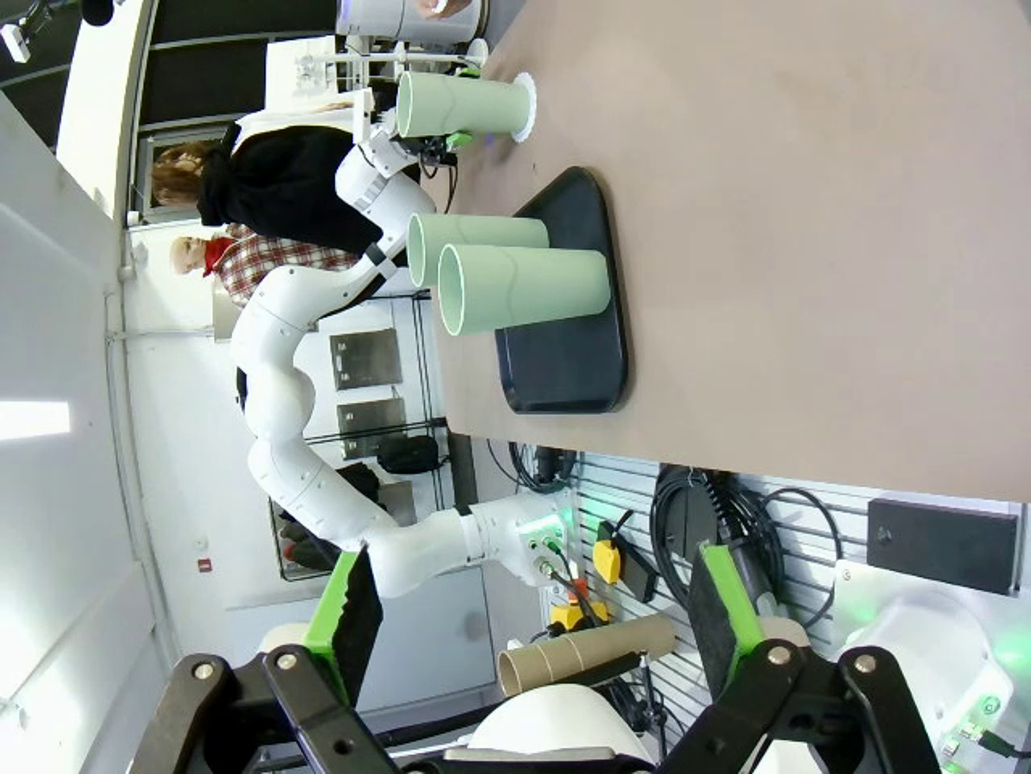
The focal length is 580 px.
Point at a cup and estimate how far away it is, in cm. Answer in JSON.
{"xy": [492, 289], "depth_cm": 51.2}
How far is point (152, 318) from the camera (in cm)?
374.9
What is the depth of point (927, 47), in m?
0.22
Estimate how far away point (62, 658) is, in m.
2.00
